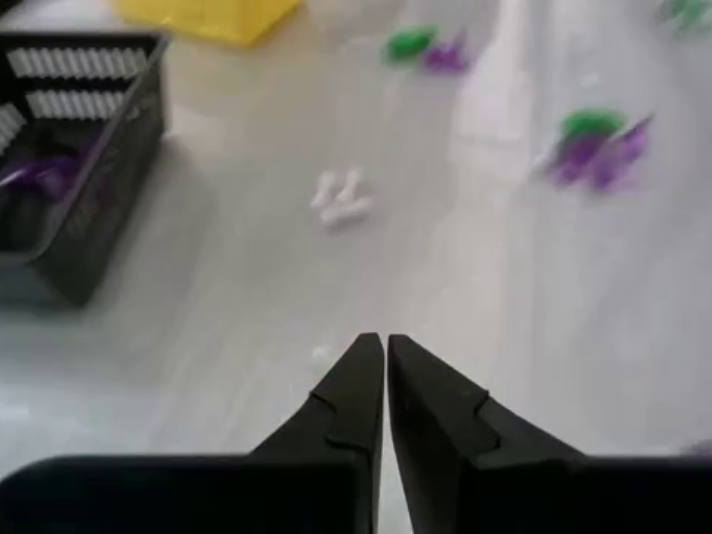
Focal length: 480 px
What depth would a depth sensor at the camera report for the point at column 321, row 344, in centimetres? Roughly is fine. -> 20
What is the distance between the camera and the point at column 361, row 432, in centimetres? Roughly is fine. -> 6
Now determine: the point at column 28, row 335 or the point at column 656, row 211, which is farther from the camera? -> point at column 656, row 211
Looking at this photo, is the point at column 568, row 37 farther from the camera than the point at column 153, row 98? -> yep
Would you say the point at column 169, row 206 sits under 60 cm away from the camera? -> yep
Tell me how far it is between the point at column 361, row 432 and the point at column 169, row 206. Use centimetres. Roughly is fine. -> 21
